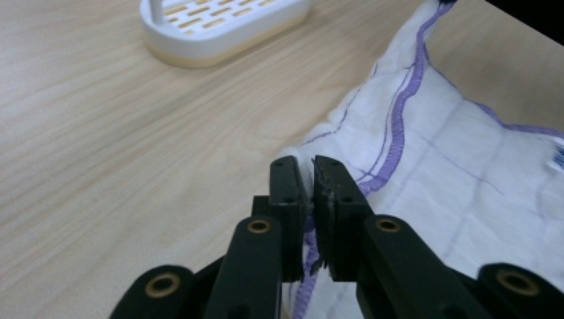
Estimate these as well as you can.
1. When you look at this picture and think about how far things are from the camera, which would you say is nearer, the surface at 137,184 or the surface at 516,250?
The surface at 137,184.
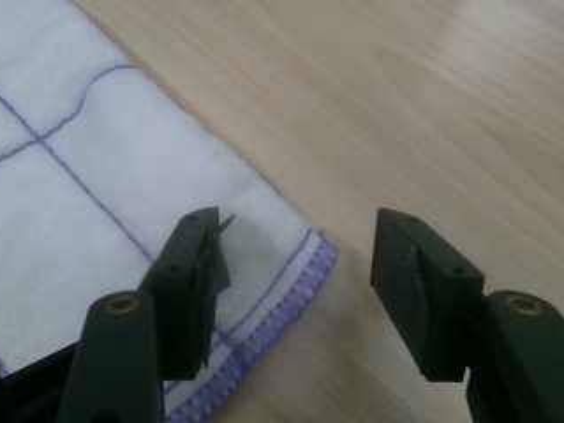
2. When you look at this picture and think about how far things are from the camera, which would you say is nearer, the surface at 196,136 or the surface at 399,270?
The surface at 399,270.
